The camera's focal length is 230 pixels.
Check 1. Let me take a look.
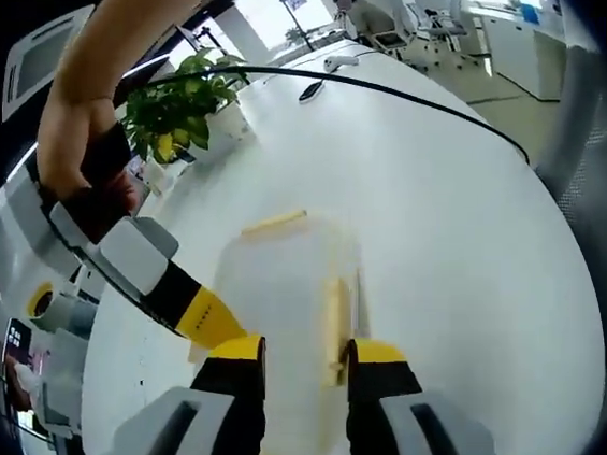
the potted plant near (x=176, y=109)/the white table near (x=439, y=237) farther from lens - The potted plant
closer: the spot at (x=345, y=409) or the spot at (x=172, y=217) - The spot at (x=345, y=409)
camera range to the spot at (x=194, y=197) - 53cm
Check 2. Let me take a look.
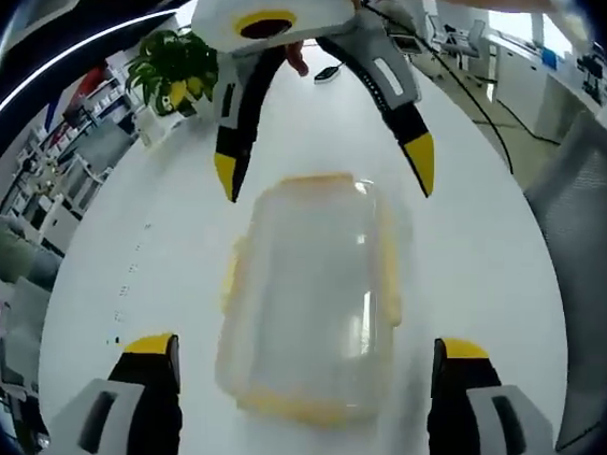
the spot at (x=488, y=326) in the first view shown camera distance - 12cm
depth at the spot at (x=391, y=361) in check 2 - 16cm
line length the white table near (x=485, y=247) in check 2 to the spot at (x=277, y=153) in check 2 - 33cm
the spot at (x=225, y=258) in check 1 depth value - 32cm
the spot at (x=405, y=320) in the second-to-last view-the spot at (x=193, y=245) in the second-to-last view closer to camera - The spot at (x=405, y=320) in the second-to-last view
